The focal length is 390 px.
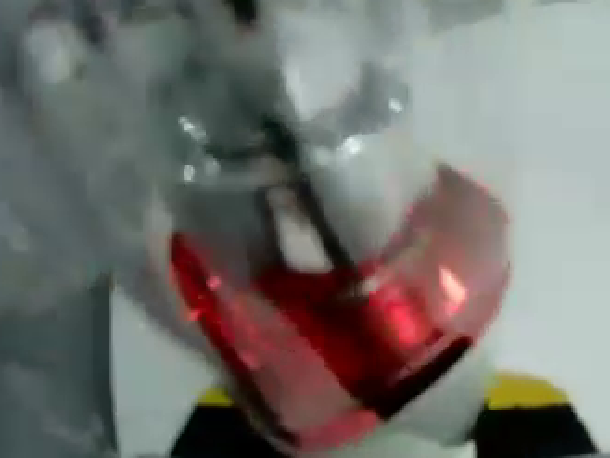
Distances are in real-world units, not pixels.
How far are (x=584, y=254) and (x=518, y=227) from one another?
0.135ft

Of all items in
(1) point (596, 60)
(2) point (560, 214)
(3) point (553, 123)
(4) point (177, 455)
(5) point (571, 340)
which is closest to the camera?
(4) point (177, 455)

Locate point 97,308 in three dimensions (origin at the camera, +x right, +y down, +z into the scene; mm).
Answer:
(-152, 59, 248)

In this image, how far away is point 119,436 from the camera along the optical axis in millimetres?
167

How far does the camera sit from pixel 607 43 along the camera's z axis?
319mm

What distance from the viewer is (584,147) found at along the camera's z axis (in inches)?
8.39

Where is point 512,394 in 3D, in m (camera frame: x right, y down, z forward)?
(0.050, 0.044, 0.083)

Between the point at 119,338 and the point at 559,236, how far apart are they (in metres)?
0.26

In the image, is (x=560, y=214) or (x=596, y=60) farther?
(x=596, y=60)

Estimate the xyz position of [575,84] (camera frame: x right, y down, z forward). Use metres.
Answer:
(0.242, -0.131, 0.272)

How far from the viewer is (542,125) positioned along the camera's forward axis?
9.57 inches

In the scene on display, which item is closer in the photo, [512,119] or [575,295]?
[575,295]

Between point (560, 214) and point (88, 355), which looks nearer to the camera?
point (560, 214)

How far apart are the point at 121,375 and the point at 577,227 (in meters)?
0.27

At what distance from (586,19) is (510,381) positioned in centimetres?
56.8

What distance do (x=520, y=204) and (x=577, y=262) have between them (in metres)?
0.05

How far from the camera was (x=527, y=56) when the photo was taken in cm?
33.1

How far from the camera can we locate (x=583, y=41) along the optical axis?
0.33 meters

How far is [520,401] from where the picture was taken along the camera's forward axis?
3.10 inches

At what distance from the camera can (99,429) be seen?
179mm

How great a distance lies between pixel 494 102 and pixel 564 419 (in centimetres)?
27.9

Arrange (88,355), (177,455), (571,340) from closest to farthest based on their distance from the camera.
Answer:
(177,455) → (571,340) → (88,355)

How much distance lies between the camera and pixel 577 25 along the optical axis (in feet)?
1.22
